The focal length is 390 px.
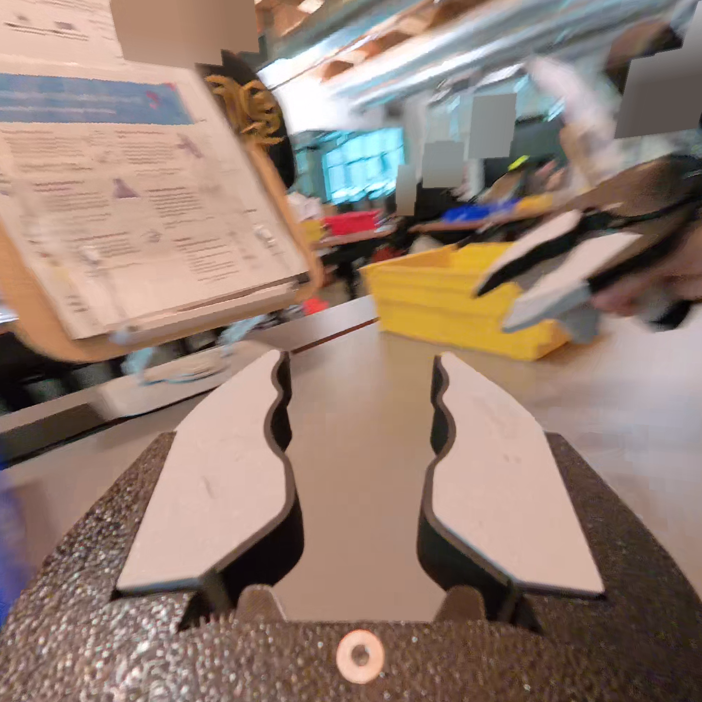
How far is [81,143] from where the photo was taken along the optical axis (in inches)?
17.23

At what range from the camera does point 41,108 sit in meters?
0.43

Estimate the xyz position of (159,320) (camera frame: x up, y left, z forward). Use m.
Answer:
(0.023, 0.189, 0.398)

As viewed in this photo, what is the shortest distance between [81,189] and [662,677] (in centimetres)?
52.6

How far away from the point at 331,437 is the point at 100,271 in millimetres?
278

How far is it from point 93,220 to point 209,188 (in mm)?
142

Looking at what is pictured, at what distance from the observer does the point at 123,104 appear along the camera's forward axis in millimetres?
482

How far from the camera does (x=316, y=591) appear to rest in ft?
0.66

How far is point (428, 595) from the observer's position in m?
0.19

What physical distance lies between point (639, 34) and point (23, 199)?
0.48 meters

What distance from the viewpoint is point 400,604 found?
185 mm

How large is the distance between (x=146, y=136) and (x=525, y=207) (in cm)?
397.0

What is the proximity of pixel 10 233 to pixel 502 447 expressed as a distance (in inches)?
18.10

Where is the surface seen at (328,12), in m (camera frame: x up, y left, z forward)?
(3.358, 0.218, 4.385)

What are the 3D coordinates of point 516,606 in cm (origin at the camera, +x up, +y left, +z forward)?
(-4.1, -2.6, 5.7)

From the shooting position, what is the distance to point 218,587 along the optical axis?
59mm

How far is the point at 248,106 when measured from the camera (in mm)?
1463

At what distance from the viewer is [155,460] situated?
0.08 metres
